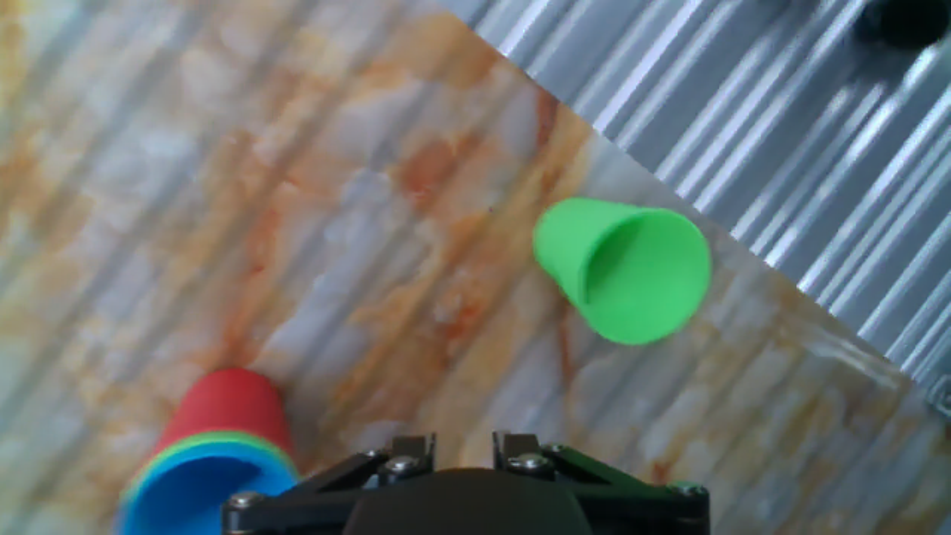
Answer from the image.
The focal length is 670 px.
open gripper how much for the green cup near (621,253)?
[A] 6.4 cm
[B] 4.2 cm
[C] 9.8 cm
[C] 9.8 cm
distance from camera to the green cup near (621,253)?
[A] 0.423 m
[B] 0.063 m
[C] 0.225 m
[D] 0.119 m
[A] 0.423 m
